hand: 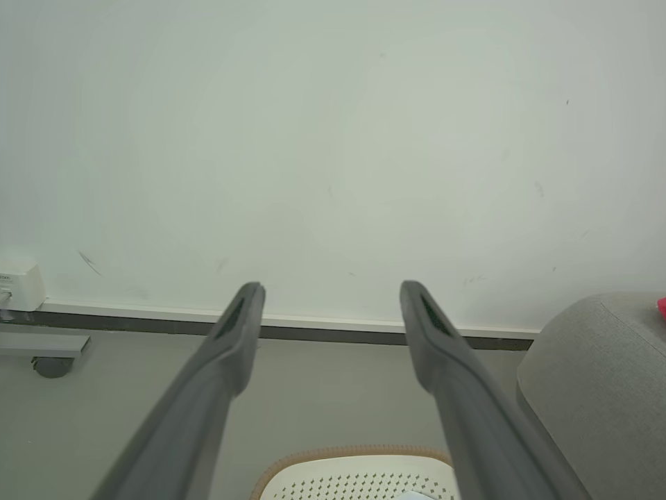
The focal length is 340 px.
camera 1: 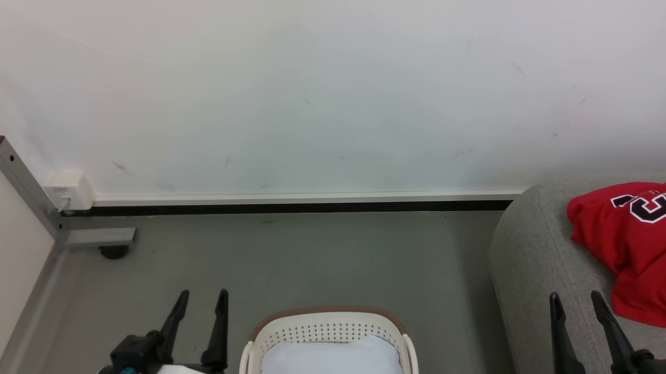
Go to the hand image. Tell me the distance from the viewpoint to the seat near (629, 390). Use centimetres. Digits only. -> 45.3
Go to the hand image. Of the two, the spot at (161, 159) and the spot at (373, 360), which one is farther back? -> spot at (373, 360)
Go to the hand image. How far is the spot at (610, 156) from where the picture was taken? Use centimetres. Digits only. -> 68.8
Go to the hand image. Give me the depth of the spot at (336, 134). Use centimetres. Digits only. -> 61.1
